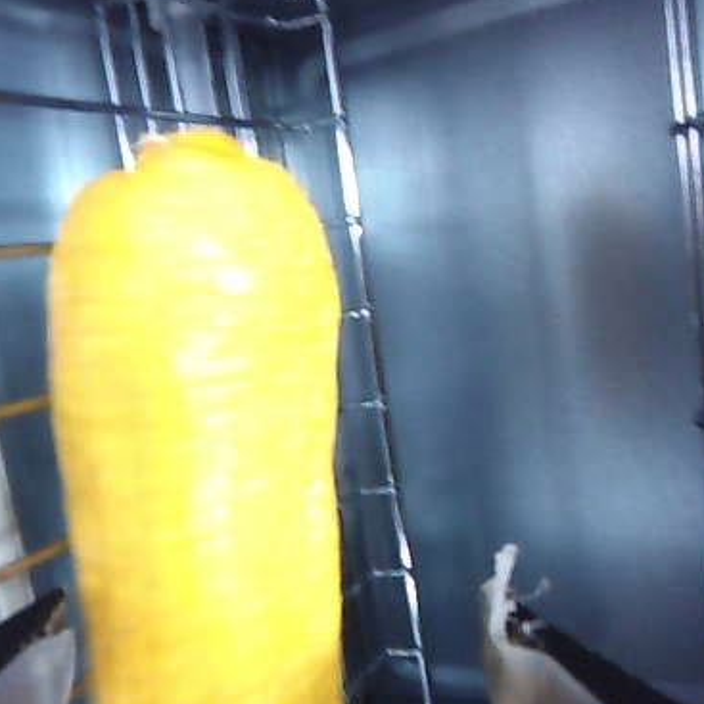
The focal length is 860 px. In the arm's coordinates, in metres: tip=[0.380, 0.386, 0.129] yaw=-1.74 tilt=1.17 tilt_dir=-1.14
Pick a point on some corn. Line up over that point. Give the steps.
Corn: pixel (202, 528)
Going straight down, the gripper lands at: (283, 613)
Gap right in the image ≈ -0.014 m
Gap up in the image ≈ 0.012 m
Image right, in the arm's axes = (cos(yaw), sin(yaw)) = (cos(-1.74), sin(-1.74)) = (-0.168, -0.986)
Image up, in the arm's axes = (-sin(yaw), cos(yaw)) = (0.986, -0.168)
Move = gap right × image right + gap up × image up = -0.014 × (-0.168, -0.986) + 0.012 × (0.986, -0.168) = (0.014, 0.012) m
Target = tip + move = (0.380, 0.386) + (0.014, 0.012) = (0.394, 0.398) m
Length of the move = √(0.014² + 0.012²) = 0.018 m
Lined up before the move (within 0.02 m)? 0.018 < 0.02, so yes
